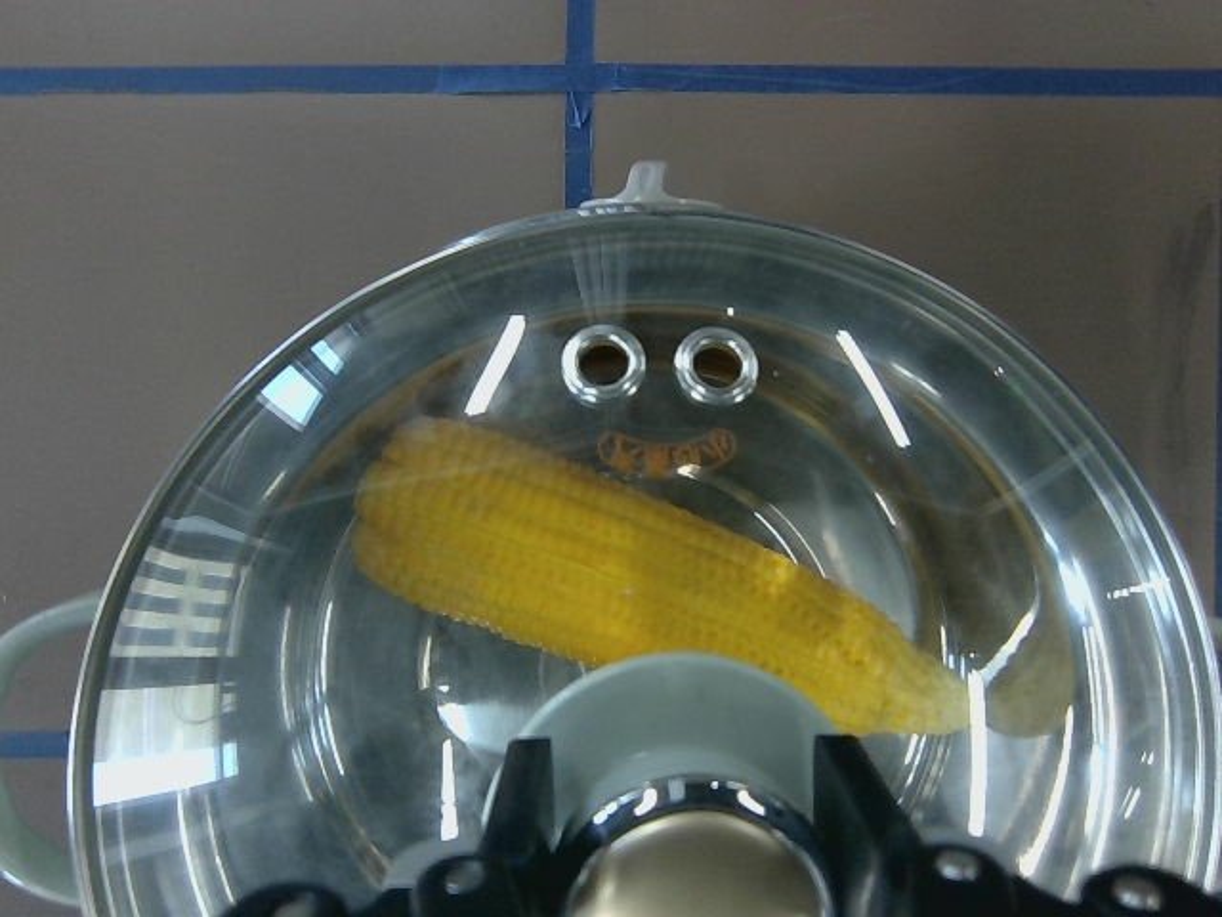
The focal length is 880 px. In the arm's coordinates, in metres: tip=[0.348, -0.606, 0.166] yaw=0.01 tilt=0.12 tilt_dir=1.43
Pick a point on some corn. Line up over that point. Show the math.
Corn: pixel (485, 530)
Going straight down, the gripper lands at: (682, 784)
Offset right in the picture ≈ -0.044 m
Offset up in the picture ≈ 0.042 m
Picture right, in the arm's axes = (cos(yaw), sin(yaw)) = (cos(0.01), sin(0.01)) = (1.000, 0.010)
Picture up, in the arm's axes = (-sin(yaw), cos(yaw)) = (-0.010, 1.000)
Move = offset right * picture right + offset up * picture up = -0.044 * (1.000, 0.010) + 0.042 * (-0.010, 1.000) = (-0.044, 0.042) m
Target = tip + move = (0.348, -0.606) + (-0.044, 0.042) = (0.304, -0.564) m
Distance to move = sqrt((-0.044)^2 + 0.042^2) = 0.061 m
Lined up before the move (within 0.02 m)? 0.061 >= 0.02, so no
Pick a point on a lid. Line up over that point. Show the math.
Lid: pixel (617, 430)
Going straight down, the gripper lands at: (682, 784)
Offset right in the picture ≈ -0.009 m
Offset up in the picture ≈ 0.069 m
Picture right, in the arm's axes = (cos(yaw), sin(yaw)) = (cos(0.01), sin(0.01)) = (1.000, 0.010)
Picture up, in the arm's axes = (-sin(yaw), cos(yaw)) = (-0.010, 1.000)
Move = offset right * picture right + offset up * picture up = -0.009 * (1.000, 0.010) + 0.069 * (-0.010, 1.000) = (-0.010, 0.069) m
Target = tip + move = (0.348, -0.606) + (-0.010, 0.069) = (0.338, -0.537) m
Distance to move = sqrt((-0.010)^2 + 0.069^2) = 0.070 m
Lined up before the move (within 0.02 m)? 0.070 >= 0.02, so no
